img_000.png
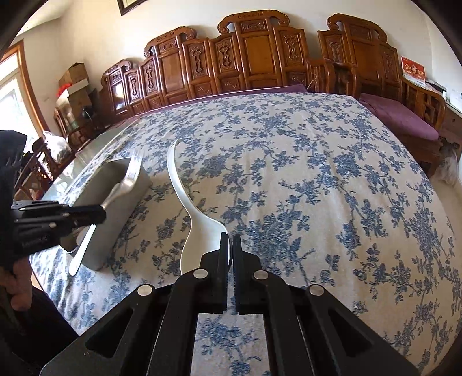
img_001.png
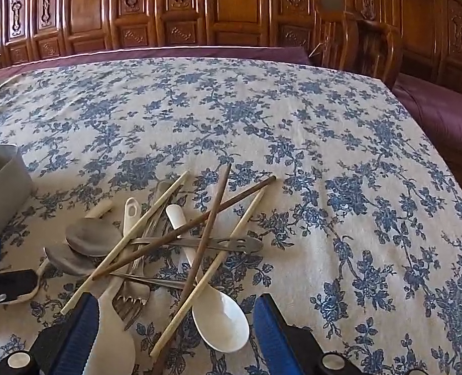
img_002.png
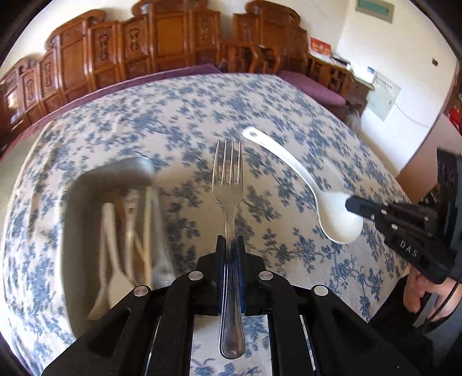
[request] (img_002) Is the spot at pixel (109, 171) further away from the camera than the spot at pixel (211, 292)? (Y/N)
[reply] Y
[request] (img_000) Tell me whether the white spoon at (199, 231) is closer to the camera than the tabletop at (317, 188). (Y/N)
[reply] Y
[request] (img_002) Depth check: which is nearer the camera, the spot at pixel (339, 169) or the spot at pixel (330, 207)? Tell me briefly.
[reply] That's the spot at pixel (330, 207).
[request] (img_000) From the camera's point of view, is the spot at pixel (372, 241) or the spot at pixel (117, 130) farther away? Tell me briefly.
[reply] The spot at pixel (117, 130) is more distant.
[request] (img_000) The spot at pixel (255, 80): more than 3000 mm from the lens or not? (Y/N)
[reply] N
